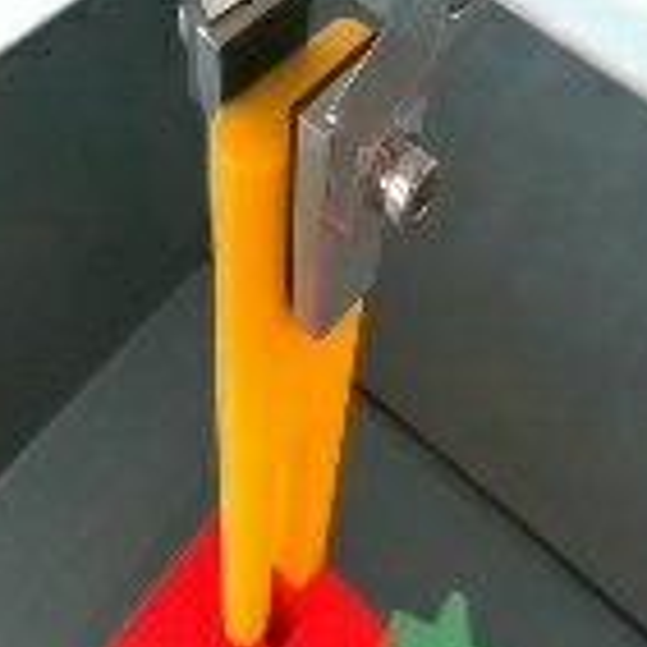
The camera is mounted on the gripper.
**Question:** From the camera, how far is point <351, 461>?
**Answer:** 41.3 centimeters

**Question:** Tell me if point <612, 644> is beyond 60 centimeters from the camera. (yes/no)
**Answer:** no

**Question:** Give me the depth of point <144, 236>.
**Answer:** 43.3 centimeters

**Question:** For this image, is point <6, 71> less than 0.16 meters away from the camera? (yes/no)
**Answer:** no

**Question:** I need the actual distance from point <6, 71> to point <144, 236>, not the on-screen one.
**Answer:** 11.8 centimeters

